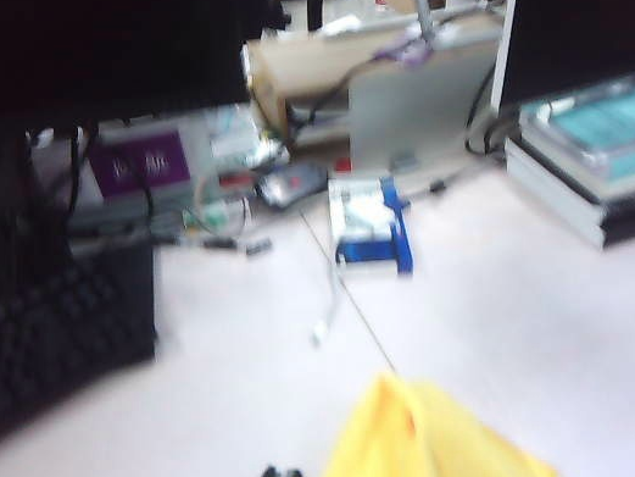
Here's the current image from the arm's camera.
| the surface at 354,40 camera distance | 937 millimetres. |
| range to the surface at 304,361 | 593 millimetres. |
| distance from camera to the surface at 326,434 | 523 millimetres. |
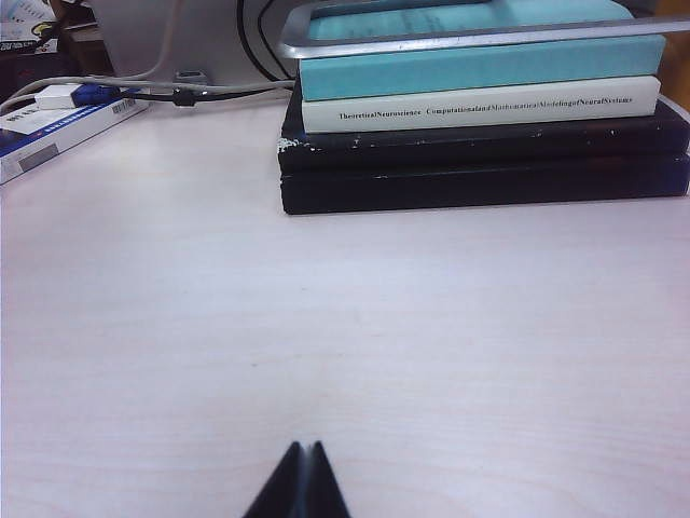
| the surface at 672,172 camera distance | 350 millimetres. |
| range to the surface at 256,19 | 540 millimetres. |
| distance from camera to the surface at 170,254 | 343 millimetres. |
